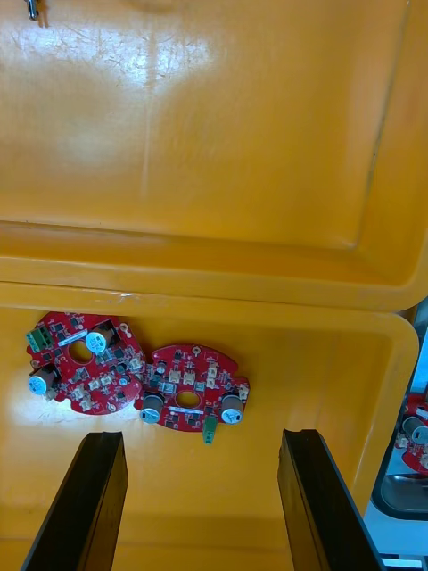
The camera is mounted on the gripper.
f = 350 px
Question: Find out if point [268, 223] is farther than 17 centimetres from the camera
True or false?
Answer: true

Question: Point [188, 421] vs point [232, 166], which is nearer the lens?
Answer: point [232, 166]

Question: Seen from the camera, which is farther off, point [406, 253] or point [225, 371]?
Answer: point [225, 371]

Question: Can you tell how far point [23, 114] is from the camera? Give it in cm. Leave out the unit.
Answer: 22.1

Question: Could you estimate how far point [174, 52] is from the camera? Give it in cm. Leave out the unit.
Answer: 21.3

